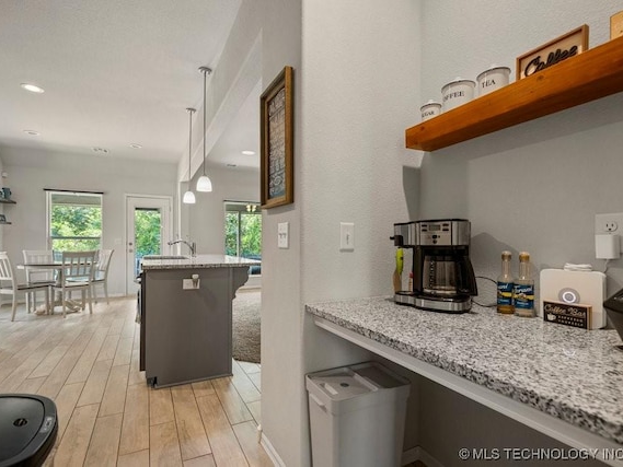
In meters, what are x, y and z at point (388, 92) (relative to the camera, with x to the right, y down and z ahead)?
(0.37, -0.68, 1.58)

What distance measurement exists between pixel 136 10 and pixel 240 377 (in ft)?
9.27

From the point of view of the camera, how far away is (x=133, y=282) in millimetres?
6372

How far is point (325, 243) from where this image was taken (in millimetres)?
1422

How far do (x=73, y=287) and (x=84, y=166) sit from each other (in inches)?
96.2

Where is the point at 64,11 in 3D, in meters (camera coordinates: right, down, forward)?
(-1.71, -1.53, 2.24)

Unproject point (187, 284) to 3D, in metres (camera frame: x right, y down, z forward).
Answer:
(-0.96, 0.40, 2.52)

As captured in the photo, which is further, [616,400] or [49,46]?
[49,46]

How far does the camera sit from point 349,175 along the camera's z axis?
1470 millimetres

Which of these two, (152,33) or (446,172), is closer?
(446,172)

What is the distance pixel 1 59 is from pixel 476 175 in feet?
12.6

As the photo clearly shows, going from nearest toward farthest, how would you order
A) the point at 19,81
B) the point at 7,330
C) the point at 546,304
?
the point at 546,304 → the point at 19,81 → the point at 7,330

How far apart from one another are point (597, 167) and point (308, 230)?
39.2 inches

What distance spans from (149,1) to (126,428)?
271cm

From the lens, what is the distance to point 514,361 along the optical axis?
0.73 metres

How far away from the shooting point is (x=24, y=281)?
18.3 feet

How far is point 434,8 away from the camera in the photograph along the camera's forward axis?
5.29 ft

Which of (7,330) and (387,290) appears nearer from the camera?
(387,290)

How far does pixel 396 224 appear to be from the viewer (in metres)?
1.43

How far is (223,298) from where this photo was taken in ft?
8.71

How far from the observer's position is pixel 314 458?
1.32 metres

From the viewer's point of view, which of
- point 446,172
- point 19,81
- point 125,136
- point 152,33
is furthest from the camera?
point 125,136

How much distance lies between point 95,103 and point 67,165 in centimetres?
295
